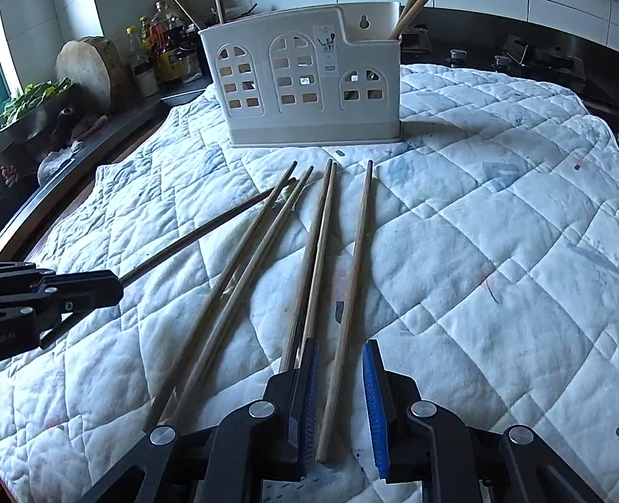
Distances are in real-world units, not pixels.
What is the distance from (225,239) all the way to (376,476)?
18.7cm

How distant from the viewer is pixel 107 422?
0.148 m

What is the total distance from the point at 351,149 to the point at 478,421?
0.261 metres

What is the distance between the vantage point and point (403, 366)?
0.149 m

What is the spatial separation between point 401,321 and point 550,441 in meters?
0.106

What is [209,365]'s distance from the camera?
16.7 cm

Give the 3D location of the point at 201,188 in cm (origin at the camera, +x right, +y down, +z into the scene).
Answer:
(-10.6, -6.2, 30.1)

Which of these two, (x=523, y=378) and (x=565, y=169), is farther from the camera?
(x=565, y=169)

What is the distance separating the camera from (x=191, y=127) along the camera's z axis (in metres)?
0.449

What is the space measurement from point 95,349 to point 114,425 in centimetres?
6.4

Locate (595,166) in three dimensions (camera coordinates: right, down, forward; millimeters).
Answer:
(309, -100, 241)

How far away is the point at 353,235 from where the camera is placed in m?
0.220

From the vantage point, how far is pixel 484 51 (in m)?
0.718

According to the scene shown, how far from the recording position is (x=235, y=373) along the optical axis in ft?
0.533

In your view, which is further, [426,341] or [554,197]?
[554,197]

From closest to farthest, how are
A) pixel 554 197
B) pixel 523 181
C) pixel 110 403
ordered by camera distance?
1. pixel 110 403
2. pixel 554 197
3. pixel 523 181

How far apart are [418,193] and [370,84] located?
116 millimetres

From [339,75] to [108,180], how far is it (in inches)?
12.56

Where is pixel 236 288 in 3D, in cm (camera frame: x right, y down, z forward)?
(-4.6, 2.3, 19.8)

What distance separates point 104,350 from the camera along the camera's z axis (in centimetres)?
18.6

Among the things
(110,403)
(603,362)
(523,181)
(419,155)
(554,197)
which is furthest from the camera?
(419,155)

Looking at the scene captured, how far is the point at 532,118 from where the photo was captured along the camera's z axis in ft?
1.068

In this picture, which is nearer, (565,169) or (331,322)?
(331,322)
